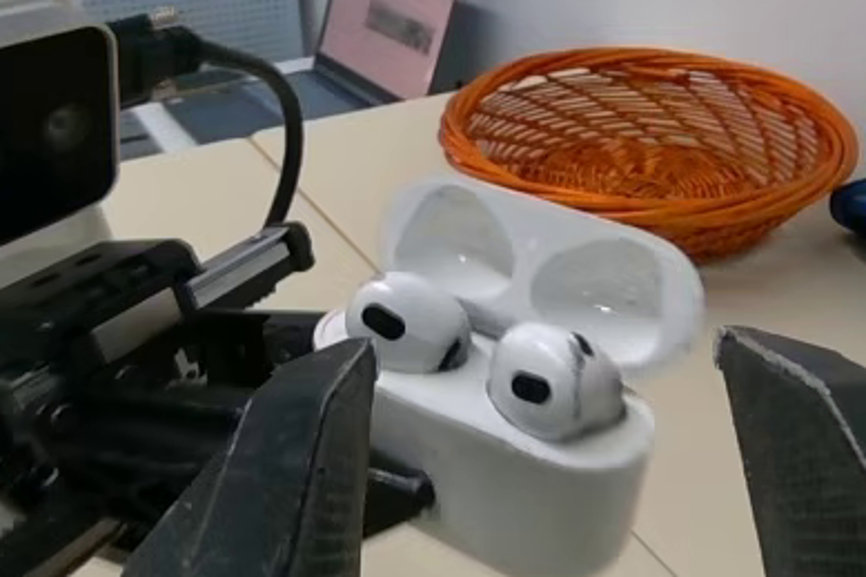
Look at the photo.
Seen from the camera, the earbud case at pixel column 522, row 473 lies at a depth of 13.0 cm.
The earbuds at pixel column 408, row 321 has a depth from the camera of 14.4 cm.
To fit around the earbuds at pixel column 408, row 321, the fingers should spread 2.1 cm.
